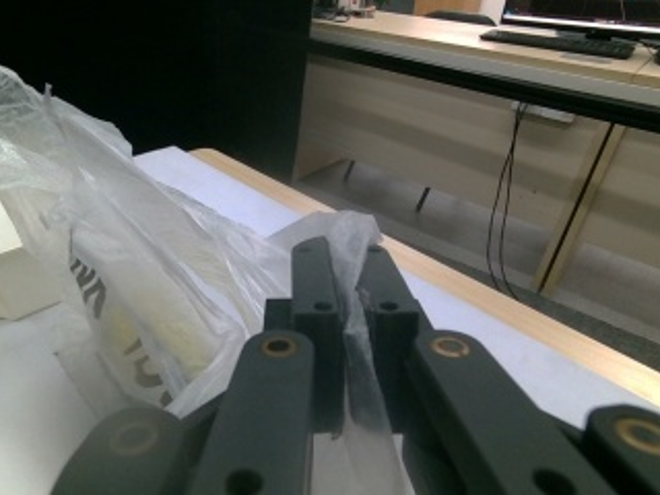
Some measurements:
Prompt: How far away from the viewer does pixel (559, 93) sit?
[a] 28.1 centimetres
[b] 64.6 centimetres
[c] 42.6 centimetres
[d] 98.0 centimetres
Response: d

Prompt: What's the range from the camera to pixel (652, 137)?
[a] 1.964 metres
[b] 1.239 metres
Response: b

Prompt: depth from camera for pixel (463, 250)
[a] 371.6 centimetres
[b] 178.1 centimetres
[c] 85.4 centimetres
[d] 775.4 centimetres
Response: b

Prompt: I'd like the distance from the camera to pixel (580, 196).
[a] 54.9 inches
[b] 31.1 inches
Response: a

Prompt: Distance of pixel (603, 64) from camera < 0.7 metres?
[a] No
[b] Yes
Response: a

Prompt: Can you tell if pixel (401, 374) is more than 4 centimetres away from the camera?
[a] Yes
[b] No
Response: a

